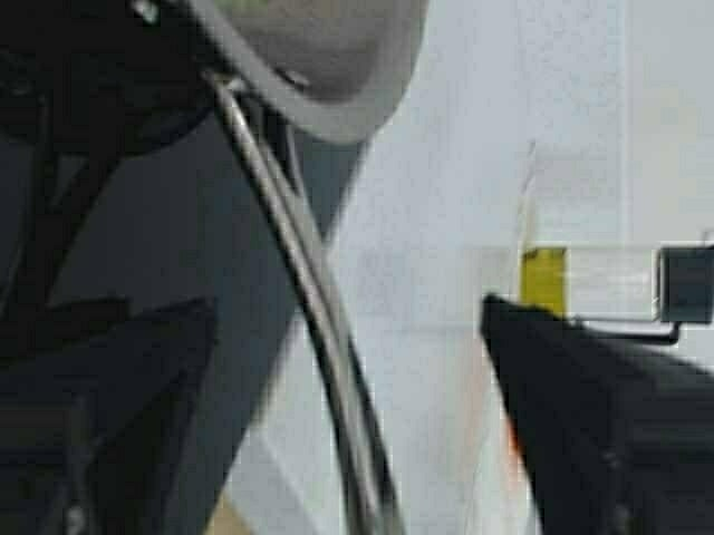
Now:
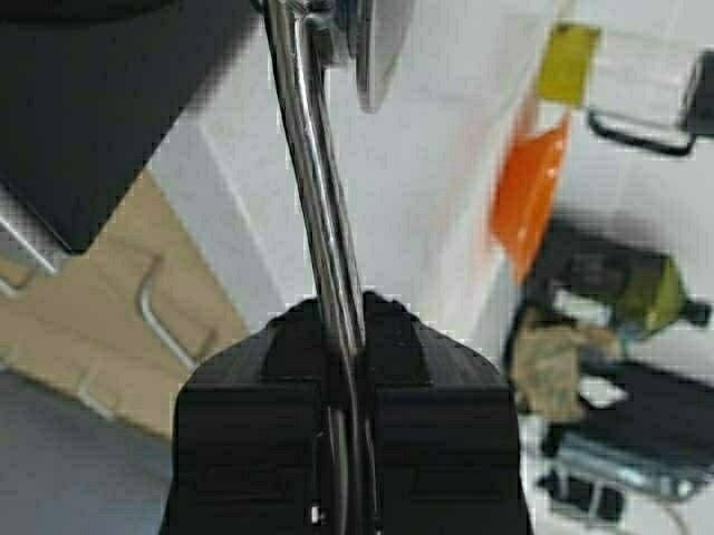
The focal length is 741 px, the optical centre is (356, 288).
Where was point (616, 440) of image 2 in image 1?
out of view
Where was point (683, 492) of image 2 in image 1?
out of view
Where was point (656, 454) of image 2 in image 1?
out of view
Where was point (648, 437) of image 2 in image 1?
out of view
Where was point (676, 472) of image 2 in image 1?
out of view
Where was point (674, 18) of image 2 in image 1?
[625, 226]
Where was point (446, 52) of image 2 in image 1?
[438, 300]
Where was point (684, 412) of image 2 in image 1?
out of view
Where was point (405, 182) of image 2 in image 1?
[427, 420]
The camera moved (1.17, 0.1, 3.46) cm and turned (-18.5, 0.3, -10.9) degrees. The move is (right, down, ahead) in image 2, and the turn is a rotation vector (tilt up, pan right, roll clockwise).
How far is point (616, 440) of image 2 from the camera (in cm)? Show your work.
Same point in image 1: out of view, so can't triangulate
Depth by eye ≈ 156.8 cm
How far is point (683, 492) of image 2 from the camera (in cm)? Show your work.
Same point in image 1: out of view, so can't triangulate
Depth by eye ≈ 154.3 cm
